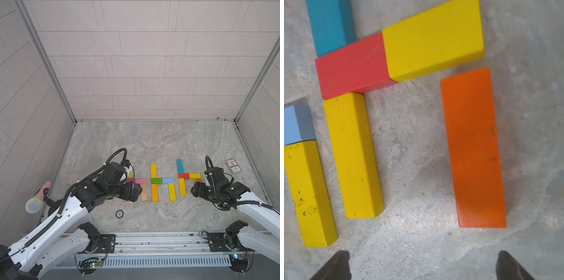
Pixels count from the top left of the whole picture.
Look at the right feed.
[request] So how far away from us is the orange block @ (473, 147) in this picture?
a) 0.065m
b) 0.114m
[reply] b)
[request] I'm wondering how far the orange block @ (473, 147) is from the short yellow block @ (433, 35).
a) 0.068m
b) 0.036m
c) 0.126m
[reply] a)
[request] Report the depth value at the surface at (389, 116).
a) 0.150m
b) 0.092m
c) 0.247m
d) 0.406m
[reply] a)
